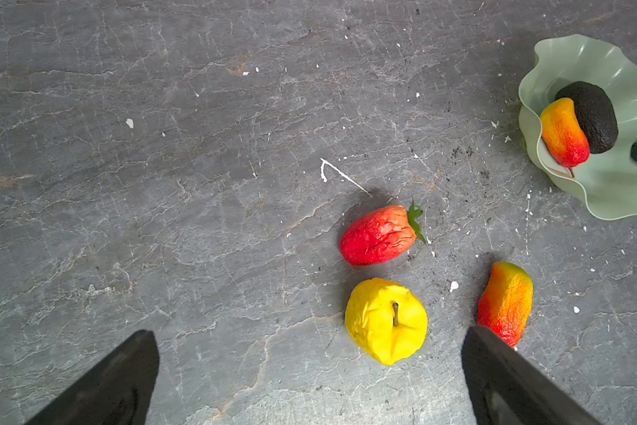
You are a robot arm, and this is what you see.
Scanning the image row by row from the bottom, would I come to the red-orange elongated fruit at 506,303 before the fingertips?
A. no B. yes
A
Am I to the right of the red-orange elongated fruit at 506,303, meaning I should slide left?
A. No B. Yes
A
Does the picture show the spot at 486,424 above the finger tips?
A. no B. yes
A
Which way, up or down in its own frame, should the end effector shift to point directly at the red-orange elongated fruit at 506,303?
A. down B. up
A
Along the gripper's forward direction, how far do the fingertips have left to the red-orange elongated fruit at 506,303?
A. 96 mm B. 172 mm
B
